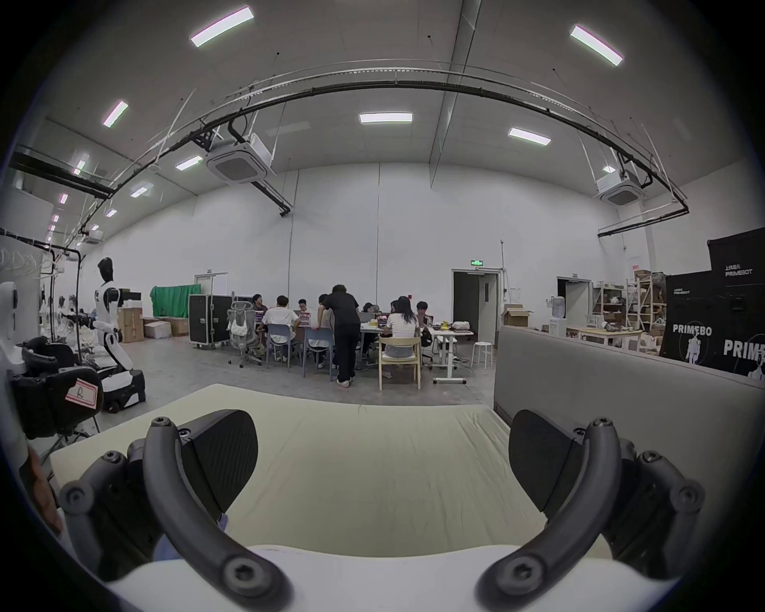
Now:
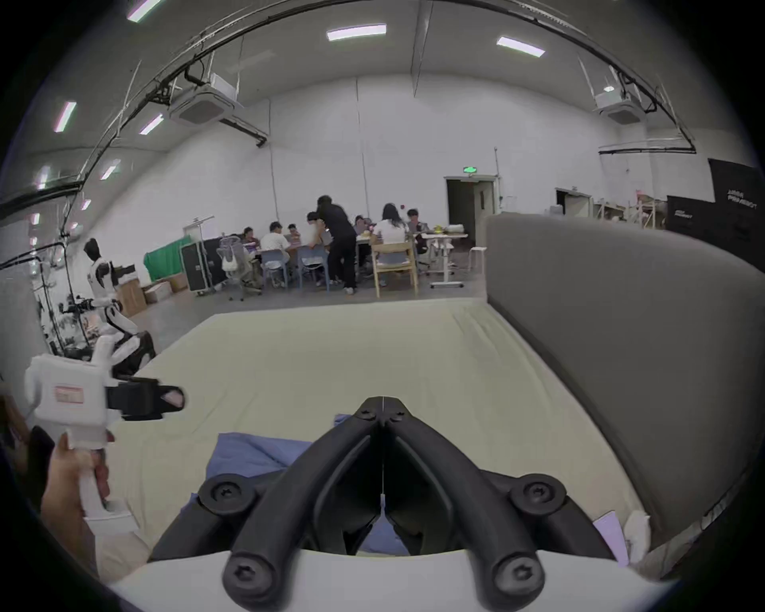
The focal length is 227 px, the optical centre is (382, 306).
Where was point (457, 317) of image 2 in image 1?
[466, 428]
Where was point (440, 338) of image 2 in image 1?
[451, 451]
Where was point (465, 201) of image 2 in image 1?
[469, 290]
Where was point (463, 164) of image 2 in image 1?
[470, 258]
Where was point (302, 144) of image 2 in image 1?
[322, 221]
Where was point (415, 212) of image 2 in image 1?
[424, 305]
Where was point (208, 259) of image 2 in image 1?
[214, 315]
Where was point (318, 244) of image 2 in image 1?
[325, 327]
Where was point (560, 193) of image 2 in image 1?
[560, 281]
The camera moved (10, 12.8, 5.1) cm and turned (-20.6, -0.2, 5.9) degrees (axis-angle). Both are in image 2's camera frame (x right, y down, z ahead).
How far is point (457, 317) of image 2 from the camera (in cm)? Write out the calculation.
Same point in image 1: (466, 428)
Lens distortion: too large to triangulate
Depth ≈ 109.8 cm
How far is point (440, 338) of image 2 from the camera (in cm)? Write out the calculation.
Same point in image 1: (451, 451)
Lens distortion: too large to triangulate
Depth ≈ 92.0 cm
